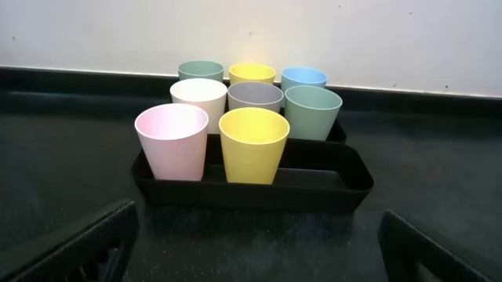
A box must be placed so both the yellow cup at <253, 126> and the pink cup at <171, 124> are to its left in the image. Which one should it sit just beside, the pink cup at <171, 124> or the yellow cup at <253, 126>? The yellow cup
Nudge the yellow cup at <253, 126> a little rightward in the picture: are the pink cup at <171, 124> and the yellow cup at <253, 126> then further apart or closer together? Further apart
